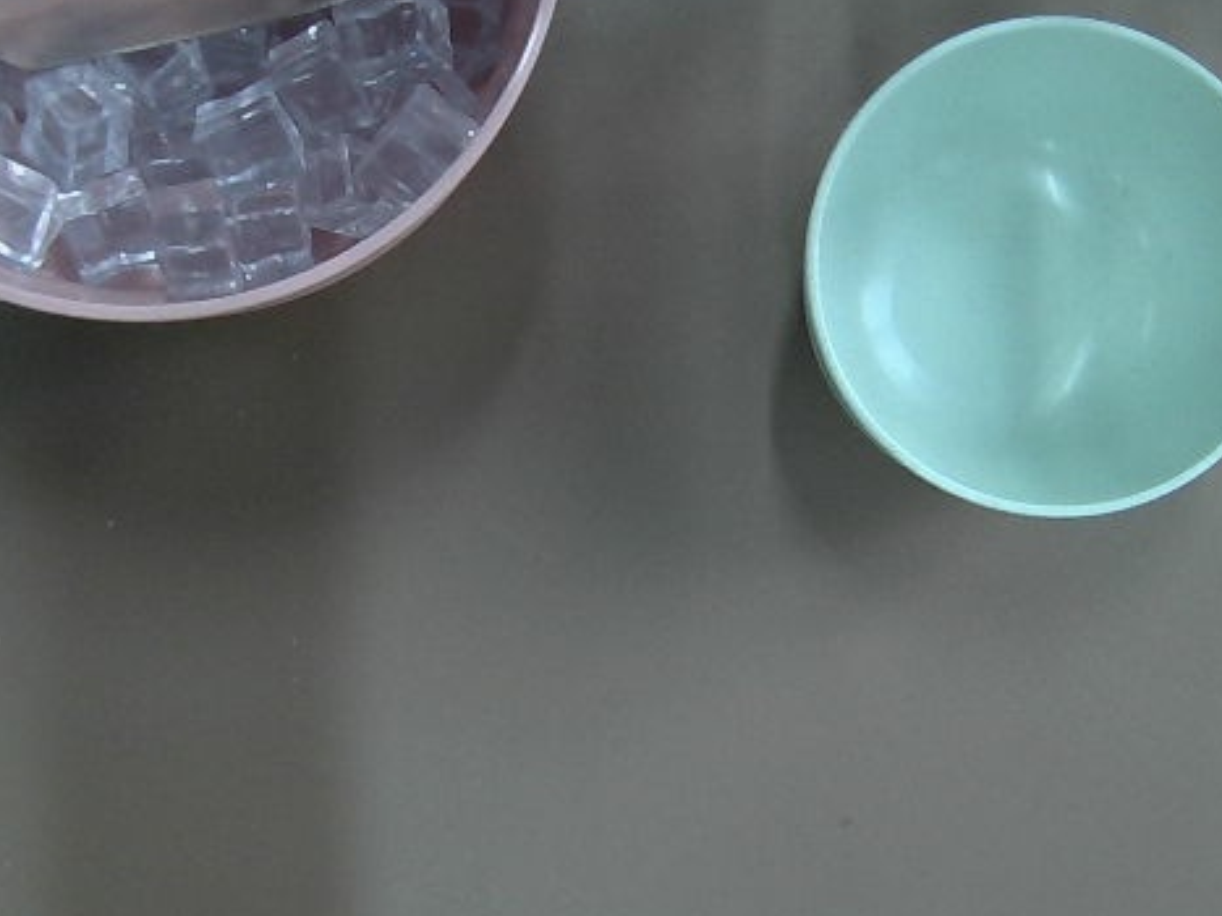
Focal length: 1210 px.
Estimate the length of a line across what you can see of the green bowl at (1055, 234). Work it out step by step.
Physical span: about 13.4 cm
Edge pixels: (1055, 19), (1055, 514)
Apparent span = 514 - 19 = 495 px
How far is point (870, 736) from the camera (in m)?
0.375
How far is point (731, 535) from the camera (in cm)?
37.5
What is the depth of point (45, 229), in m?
0.314
